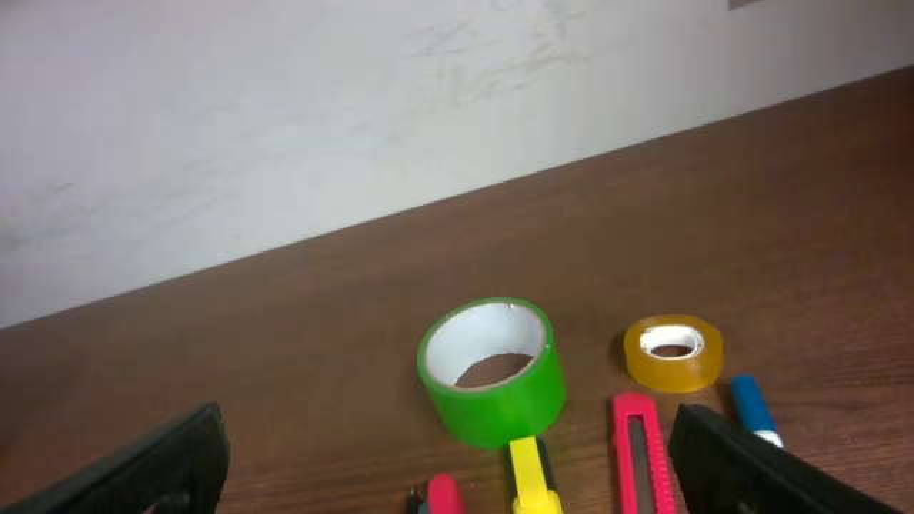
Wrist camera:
**Question:** Sweeping your eyes across the image from left to right, which do you reach first, the small yellow tape roll located at x=683, y=373 or the wide green tape roll located at x=496, y=413?
**Answer:** the wide green tape roll

**Question:** To slide the wide green tape roll located at x=496, y=413 horizontally in the image until it touches the small yellow tape roll located at x=683, y=373, which way does the wide green tape roll located at x=496, y=413 move, left or right?
**Answer:** right

